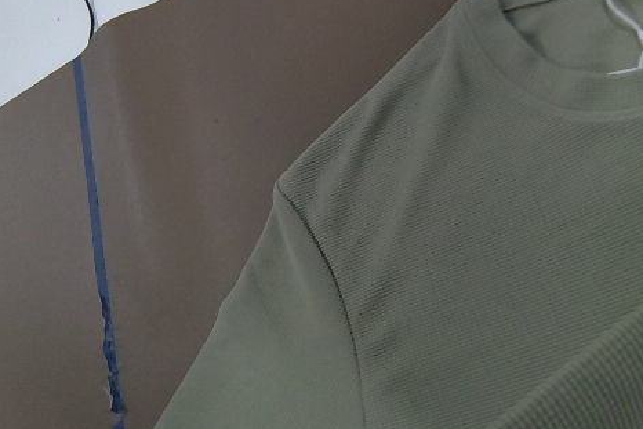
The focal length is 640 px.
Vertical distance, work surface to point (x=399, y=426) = 0.0 cm
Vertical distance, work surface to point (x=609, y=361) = 7.8 cm
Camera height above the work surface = 31.4 cm
